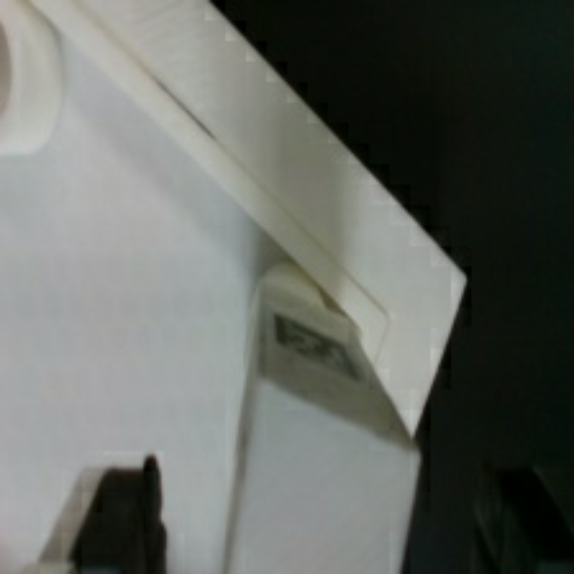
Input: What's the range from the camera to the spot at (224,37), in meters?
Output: 0.130 m
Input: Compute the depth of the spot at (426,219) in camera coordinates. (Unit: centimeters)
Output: 17.0 cm
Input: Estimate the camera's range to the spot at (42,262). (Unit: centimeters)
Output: 15.6 cm
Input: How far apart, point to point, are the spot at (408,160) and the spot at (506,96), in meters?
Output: 0.043 m
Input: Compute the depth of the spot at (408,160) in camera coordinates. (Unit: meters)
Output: 0.166 m
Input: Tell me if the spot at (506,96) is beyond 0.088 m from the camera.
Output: yes
